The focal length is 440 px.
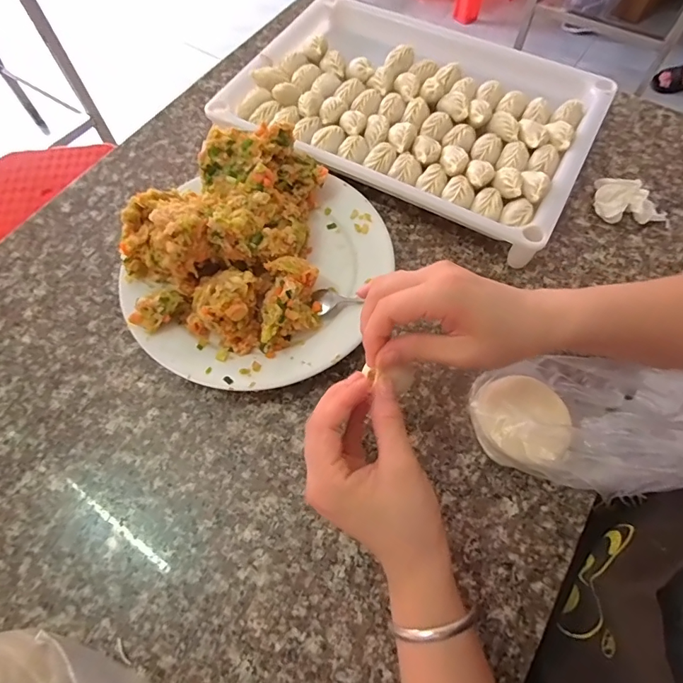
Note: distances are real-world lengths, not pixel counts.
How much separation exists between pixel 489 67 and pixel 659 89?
1615 mm

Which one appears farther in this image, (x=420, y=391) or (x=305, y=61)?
(x=305, y=61)

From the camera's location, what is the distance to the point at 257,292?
0.390m

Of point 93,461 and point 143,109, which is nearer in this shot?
point 93,461

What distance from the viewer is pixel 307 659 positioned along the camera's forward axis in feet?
0.990

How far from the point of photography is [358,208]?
441mm

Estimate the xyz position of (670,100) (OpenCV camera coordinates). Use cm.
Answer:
(121.9, -89.5, 163.7)

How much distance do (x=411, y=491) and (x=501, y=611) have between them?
0.461ft

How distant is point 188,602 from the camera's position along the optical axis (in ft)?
1.042

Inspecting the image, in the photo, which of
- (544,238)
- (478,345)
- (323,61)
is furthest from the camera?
(323,61)

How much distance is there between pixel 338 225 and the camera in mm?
446

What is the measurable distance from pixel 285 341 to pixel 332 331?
0.138 ft

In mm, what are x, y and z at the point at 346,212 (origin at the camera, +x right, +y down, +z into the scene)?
(5, -130, 446)

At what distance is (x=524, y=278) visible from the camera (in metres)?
0.431

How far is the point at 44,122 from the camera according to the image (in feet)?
5.209

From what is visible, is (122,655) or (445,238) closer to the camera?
(122,655)

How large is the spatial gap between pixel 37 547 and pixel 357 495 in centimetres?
26.2

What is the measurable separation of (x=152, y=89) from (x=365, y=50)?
1.881 m

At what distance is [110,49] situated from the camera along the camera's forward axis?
2271 mm

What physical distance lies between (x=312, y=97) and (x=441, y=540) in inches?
17.56

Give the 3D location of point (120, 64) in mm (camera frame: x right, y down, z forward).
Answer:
(-1110, -1390, 2219)

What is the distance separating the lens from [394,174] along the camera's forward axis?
1.425ft

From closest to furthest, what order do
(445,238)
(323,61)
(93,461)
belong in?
(93,461) < (445,238) < (323,61)
